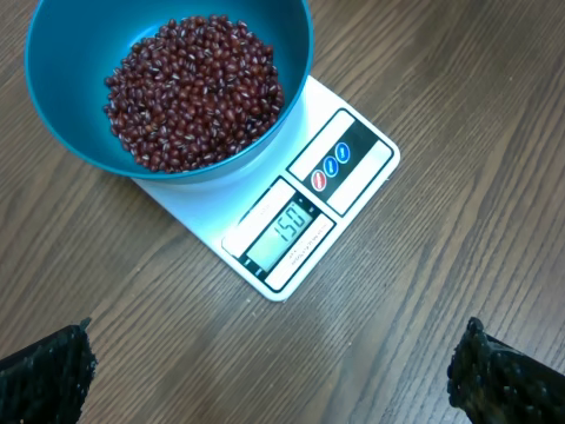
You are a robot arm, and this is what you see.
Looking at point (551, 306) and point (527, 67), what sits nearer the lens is point (551, 306).
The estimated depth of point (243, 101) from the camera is 25.7 centimeters.
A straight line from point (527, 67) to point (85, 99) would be 35.5 centimeters long.
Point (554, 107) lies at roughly 31.8 centimeters from the camera.
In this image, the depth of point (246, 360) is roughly 27.5 centimeters.
